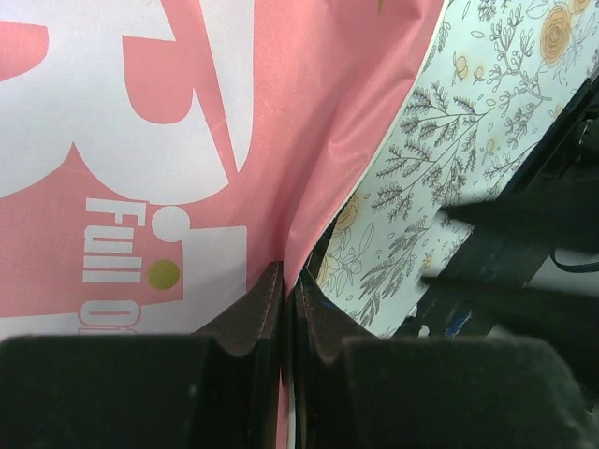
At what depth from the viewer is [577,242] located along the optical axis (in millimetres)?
133

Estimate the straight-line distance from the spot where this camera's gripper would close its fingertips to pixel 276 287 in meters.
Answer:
0.03

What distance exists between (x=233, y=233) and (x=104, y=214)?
4.7cm

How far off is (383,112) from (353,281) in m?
0.13

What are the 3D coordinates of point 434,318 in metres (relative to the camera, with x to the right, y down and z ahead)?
(0.116, 0.074, 0.297)

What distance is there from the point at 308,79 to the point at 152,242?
85 millimetres

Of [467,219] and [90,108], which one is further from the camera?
[467,219]

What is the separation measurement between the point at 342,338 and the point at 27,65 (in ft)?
0.39

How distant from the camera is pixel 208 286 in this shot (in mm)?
152

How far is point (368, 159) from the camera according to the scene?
0.12 m

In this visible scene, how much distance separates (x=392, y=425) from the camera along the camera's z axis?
3.1 cm

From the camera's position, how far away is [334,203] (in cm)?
11.9

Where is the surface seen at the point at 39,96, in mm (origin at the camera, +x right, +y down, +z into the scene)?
(-78, -40, 111)

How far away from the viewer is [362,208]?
8.51 inches

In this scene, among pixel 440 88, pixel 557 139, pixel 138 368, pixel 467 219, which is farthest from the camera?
pixel 557 139

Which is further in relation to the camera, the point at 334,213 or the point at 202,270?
the point at 202,270

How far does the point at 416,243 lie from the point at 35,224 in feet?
0.71

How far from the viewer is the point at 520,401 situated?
0.099 feet

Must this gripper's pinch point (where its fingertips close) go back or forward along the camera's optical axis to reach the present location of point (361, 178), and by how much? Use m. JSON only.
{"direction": "back", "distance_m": 0.030}

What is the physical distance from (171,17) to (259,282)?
0.302 feet

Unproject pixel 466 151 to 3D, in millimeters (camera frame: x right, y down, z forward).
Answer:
(120, -53, 252)

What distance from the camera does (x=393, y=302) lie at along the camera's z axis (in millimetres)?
257

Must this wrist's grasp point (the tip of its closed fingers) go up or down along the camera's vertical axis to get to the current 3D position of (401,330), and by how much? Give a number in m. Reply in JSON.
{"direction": "down", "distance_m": 0.060}

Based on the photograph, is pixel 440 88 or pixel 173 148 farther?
pixel 440 88

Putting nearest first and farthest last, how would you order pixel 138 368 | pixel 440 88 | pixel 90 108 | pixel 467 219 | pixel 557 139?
pixel 138 368
pixel 90 108
pixel 467 219
pixel 440 88
pixel 557 139

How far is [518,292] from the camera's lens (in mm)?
119

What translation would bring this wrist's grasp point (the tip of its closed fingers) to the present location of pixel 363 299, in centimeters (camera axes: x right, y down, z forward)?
(4.8, 2.9, 9.0)
